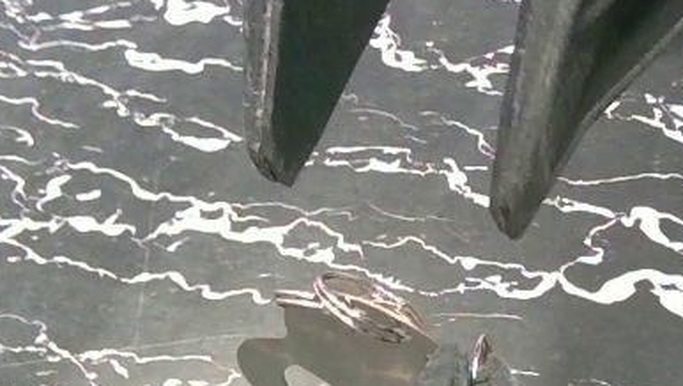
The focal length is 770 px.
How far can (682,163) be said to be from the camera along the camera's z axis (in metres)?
0.382

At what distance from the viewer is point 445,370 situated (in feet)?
0.408

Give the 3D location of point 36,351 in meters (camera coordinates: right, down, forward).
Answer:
(-0.131, 0.070, 0.357)

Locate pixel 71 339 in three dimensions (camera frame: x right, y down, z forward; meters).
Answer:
(-0.117, 0.065, 0.359)

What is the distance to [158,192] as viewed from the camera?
419 mm

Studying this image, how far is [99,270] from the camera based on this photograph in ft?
1.268

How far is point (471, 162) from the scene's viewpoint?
0.404 m

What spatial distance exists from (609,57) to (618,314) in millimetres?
207

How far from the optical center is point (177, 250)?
388 millimetres

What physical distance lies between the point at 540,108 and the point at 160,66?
402 mm

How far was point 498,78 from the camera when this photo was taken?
0.450 metres

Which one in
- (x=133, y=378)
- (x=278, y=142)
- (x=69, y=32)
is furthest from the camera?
(x=69, y=32)

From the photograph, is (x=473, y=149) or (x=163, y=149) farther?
(x=163, y=149)

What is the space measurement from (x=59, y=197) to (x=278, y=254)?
126 mm

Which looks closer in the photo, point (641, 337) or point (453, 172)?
point (641, 337)

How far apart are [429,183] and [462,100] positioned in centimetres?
6.9

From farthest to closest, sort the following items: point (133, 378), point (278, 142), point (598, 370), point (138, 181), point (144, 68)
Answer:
point (144, 68), point (138, 181), point (133, 378), point (598, 370), point (278, 142)

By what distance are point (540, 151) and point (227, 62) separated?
385mm

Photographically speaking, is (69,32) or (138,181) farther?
(69,32)

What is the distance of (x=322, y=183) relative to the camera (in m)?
0.407

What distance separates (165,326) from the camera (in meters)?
0.356

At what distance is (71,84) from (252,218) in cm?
16.7

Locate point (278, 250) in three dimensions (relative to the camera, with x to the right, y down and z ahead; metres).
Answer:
(-0.028, 0.028, 0.379)
